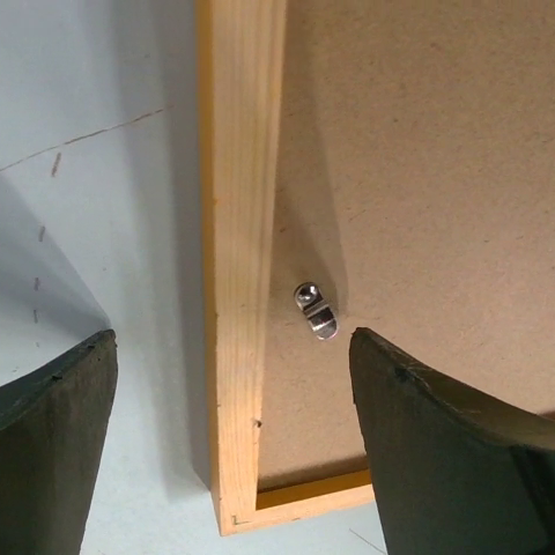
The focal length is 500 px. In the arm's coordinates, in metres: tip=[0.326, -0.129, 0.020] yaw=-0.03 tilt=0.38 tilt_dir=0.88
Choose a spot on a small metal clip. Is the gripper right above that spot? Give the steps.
Small metal clip: pixel (316, 313)
Where the gripper would land: (230, 341)
Gap right in the image ≈ 0.028 m
Gap up in the image ≈ 0.004 m
Image right, in the arm's axes = (cos(yaw), sin(yaw)) = (cos(-0.03), sin(-0.03)) = (1.000, -0.030)
Image up, in the arm's axes = (-sin(yaw), cos(yaw)) = (0.030, 1.000)
Move = gap right × image right + gap up × image up = 0.028 × (1.000, -0.030) + 0.004 × (0.030, 1.000) = (0.028, 0.003) m
New position = tip + move = (0.326, -0.129) + (0.028, 0.003) = (0.354, -0.126) m
Length of the move = √(0.028² + 0.003²) = 0.028 m
Lined up (within 0.02 m)? 0.028 ≥ 0.02, so no
